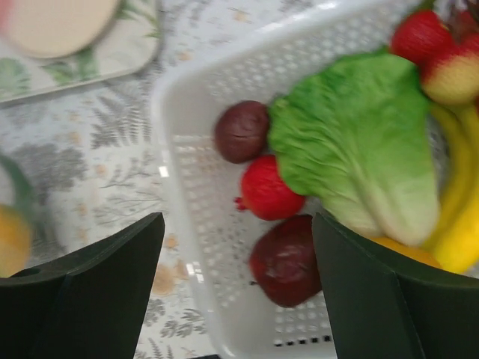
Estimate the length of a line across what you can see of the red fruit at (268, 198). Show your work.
Physical span ~ 5.7 cm
Opposite edges: (246, 169), (283, 218)
Apparent span = sqrt((283 - 246)**2 + (218 - 169)**2) = 61 px
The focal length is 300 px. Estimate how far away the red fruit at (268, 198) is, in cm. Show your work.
Depth = focal length * physical span / apparent span = 300 * 5.7 / 61 = 28.0 cm
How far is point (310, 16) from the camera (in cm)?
21.1
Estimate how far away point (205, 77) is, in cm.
24.3
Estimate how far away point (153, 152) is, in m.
0.36
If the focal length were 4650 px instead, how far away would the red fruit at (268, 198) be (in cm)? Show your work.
Depth = focal length * physical span / apparent span = 4650 * 5.7 / 61 = 434.5 cm
